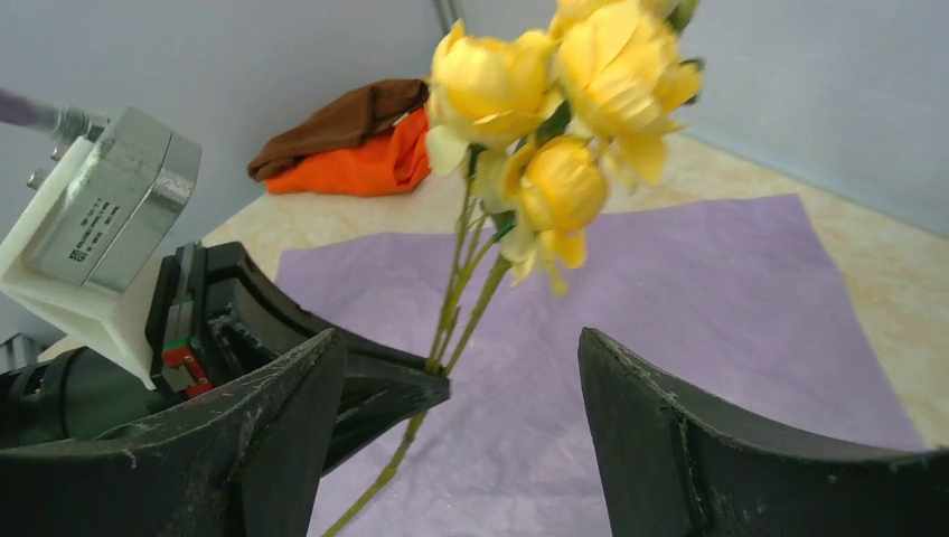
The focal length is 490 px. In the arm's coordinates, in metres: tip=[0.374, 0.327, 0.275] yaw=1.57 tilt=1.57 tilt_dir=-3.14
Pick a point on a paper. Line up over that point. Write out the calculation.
Paper: pixel (706, 284)
Spot straight below the gripper: (545, 526)
Error right in the image ≈ 0.158 m
Error up in the image ≈ 0.180 m
Image right, in the arm's axes = (cos(yaw), sin(yaw)) = (cos(1.57), sin(1.57)) = (0.001, 1.000)
Image up, in the arm's axes = (-sin(yaw), cos(yaw)) = (-1.000, 0.001)
Move = error right × image right + error up × image up = 0.158 × (0.001, 1.000) + 0.180 × (-1.000, 0.001) = (-0.180, 0.158) m
Target = tip + move = (0.374, 0.327) + (-0.180, 0.158) = (0.194, 0.485) m
Distance to move = √((-0.180)² + 0.158²) = 0.240 m
Lined up before moving (within 0.02 m)? 0.240 ≥ 0.02, so no
